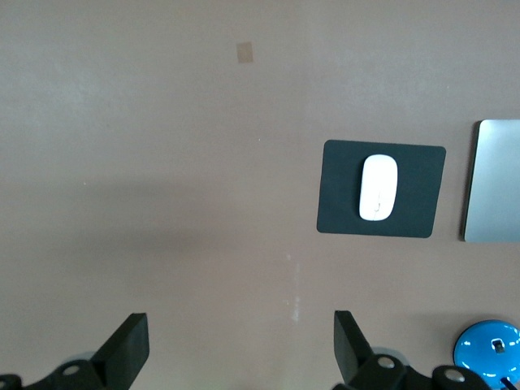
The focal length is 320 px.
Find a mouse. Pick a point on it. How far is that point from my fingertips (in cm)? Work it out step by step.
Where the fingertips would meet: at (242, 317), depth ≈ 16.4 cm
Mouse: at (379, 166), depth ≈ 51.7 cm
Ahead = object depth - fingertip depth = 51.7 - 16.4 = 35.3 cm
Right of the fingertips ≈ 20.3 cm
Down from the fingertips ≈ -11.4 cm
Total distance = sqrt(ahead^2 + right^2 + down^2) = sqrt(35.3^2 + 20.3^2 + (-11.4)^2) = 42.3 cm
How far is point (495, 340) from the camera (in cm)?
58.1
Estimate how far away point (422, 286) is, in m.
0.58
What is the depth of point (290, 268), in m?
0.57
